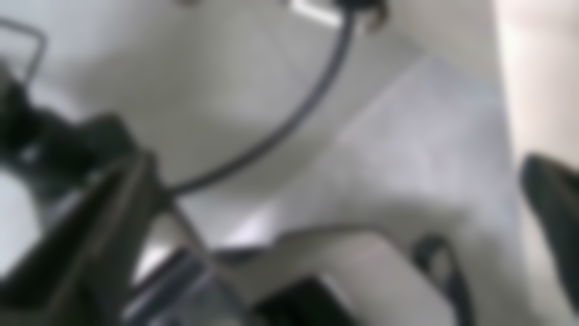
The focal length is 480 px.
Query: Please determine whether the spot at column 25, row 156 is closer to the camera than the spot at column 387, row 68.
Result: Yes.
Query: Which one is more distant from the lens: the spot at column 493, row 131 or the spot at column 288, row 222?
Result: The spot at column 288, row 222.
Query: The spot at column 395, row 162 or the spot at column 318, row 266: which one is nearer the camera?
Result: The spot at column 318, row 266.
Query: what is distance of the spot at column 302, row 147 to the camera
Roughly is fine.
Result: 96 cm.
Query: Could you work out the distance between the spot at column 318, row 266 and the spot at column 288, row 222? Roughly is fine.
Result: 31 cm.
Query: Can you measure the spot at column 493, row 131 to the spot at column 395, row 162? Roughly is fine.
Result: 18 cm.
